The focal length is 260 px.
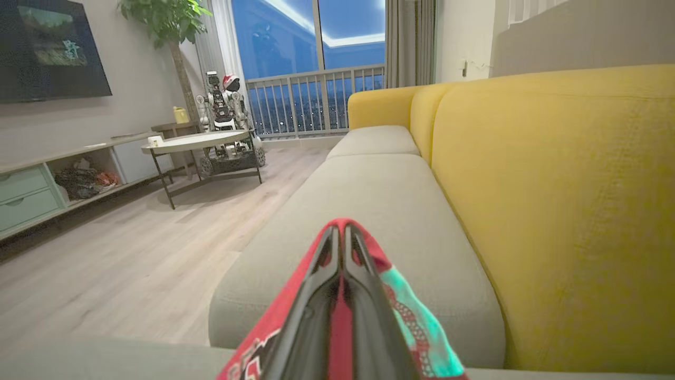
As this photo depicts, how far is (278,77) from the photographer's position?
11.714 feet

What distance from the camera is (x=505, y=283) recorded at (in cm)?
47.7

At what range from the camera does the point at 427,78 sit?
305.9 cm

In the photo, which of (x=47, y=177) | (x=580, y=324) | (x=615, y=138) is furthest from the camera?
(x=47, y=177)

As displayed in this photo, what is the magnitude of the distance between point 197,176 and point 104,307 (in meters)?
2.020

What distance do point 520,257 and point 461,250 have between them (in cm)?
10.0

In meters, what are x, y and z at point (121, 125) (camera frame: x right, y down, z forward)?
(-2.047, -0.813, 2.388)

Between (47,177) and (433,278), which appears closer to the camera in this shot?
(433,278)

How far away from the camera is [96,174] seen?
6.679 feet

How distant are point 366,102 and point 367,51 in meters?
1.273

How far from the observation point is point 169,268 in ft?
3.925

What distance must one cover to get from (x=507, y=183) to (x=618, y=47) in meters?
0.466

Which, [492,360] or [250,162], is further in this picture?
[250,162]

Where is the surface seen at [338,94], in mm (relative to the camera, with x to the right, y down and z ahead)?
(-1, -1591, 3541)

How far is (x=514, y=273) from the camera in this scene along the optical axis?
46.4 cm

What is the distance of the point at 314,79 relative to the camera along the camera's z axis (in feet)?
11.536

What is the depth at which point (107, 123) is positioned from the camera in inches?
89.01

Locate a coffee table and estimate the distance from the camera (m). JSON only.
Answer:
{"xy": [195, 143], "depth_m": 1.771}
